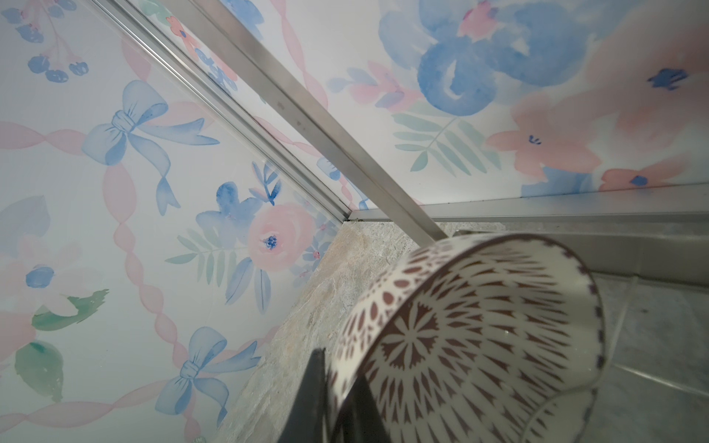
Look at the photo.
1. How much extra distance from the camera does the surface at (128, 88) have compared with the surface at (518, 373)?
approx. 29.4 cm
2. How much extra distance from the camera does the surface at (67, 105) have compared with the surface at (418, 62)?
approx. 17.0 cm
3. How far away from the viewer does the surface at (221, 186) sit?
approx. 46.8 cm
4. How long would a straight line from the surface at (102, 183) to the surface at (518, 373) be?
approx. 54.1 cm
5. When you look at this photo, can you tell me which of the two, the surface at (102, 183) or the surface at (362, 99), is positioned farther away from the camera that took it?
the surface at (102, 183)
